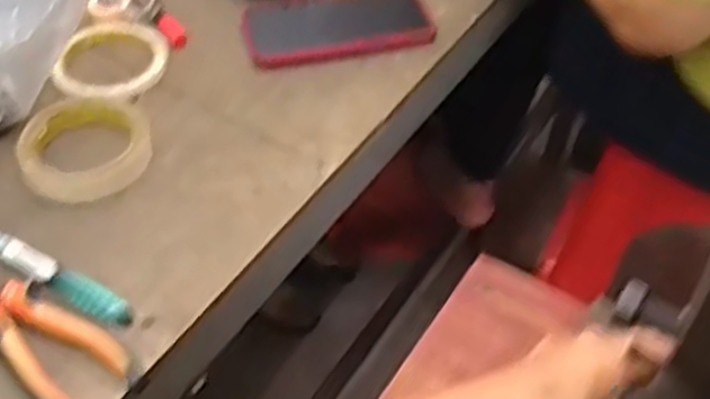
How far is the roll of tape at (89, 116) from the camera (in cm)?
65.4
